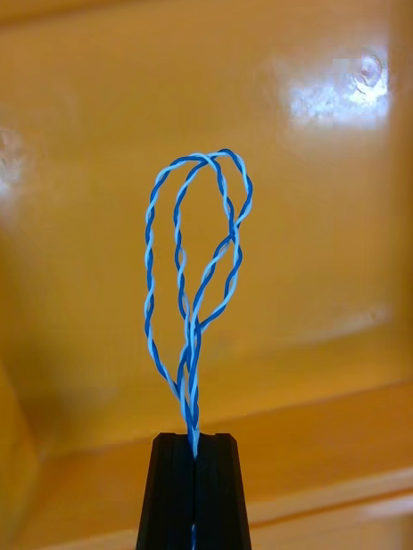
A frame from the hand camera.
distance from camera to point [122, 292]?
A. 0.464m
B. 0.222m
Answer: B
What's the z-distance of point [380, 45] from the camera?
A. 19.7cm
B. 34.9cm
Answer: A
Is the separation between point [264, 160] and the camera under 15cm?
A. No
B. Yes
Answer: A
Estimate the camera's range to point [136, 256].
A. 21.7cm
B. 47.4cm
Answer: A
